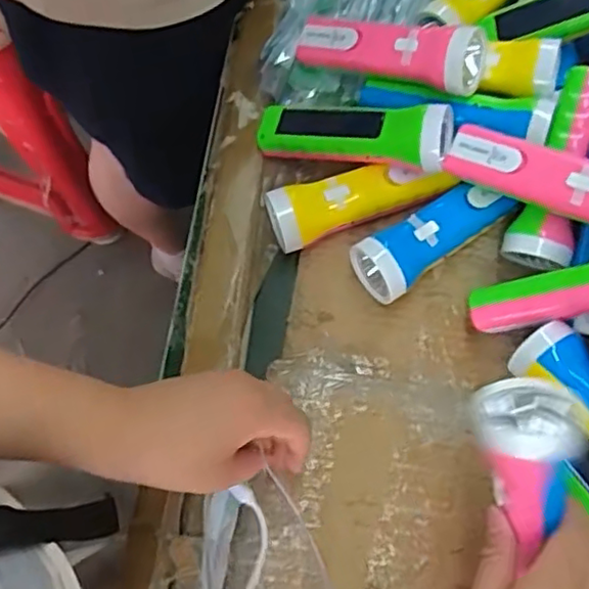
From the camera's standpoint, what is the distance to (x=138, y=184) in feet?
2.708

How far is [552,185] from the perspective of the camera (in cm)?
46.3

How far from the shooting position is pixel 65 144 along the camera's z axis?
3.442 ft

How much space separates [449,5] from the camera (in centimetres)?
58.6

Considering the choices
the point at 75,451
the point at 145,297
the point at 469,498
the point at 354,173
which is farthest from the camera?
the point at 145,297

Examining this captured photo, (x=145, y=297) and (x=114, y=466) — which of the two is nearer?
(x=114, y=466)

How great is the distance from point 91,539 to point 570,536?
11.12 inches

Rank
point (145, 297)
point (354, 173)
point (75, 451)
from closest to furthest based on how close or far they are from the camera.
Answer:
1. point (75, 451)
2. point (354, 173)
3. point (145, 297)

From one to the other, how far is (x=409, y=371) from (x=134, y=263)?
37.89 inches

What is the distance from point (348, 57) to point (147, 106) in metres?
0.264

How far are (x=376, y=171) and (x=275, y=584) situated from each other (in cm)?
32.6

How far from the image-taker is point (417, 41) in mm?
514

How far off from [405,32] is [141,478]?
393 mm

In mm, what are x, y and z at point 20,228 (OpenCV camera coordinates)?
(-587, -143, 1410)

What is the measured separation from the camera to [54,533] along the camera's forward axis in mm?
373

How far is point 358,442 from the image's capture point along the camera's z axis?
50.0 cm

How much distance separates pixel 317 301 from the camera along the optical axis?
1.769ft

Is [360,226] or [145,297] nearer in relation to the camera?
[360,226]

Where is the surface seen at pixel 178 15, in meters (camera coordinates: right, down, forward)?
(-0.096, -0.231, 0.531)

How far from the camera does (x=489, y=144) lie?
1.608 feet

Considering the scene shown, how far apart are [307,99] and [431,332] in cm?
24.3

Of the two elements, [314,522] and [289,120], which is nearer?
[314,522]

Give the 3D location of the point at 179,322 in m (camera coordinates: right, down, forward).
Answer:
(-0.095, 0.023, 0.545)
